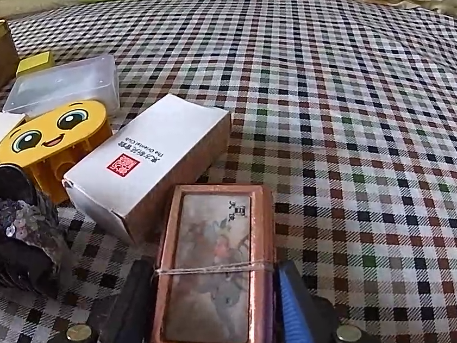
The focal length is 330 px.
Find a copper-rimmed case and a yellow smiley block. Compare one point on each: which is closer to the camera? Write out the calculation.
Copper-rimmed case: at (214, 319), depth ≈ 9.9 cm
Yellow smiley block: at (51, 143), depth ≈ 14.5 cm
Depths: 9.9 < 14.5
Answer: copper-rimmed case
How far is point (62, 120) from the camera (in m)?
0.157
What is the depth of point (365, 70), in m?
0.240
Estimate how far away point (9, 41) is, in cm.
25.5
